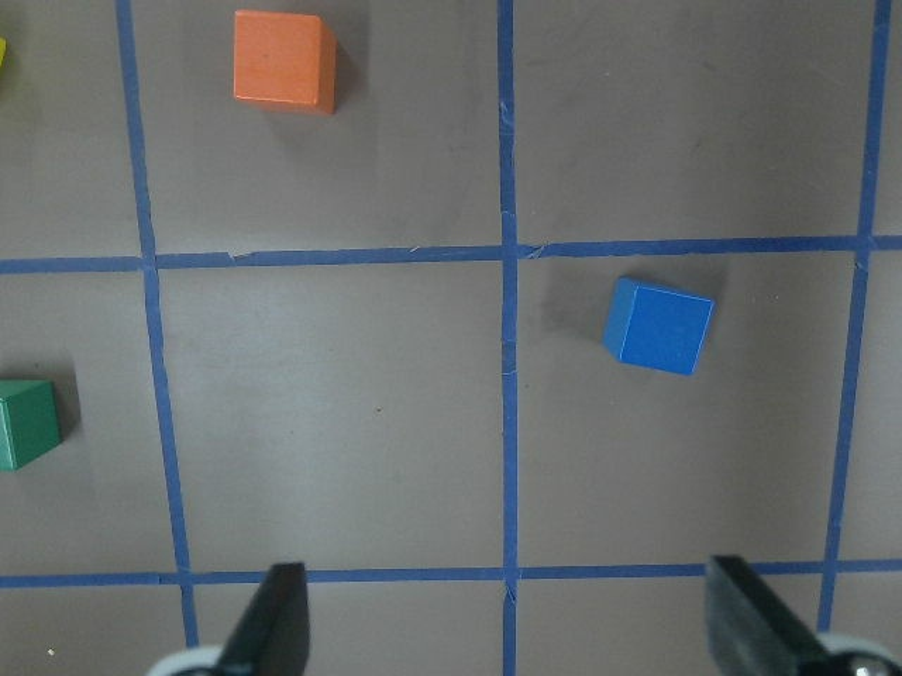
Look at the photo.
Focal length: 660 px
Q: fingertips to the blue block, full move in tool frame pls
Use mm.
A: right 110, up 36 and forward 245
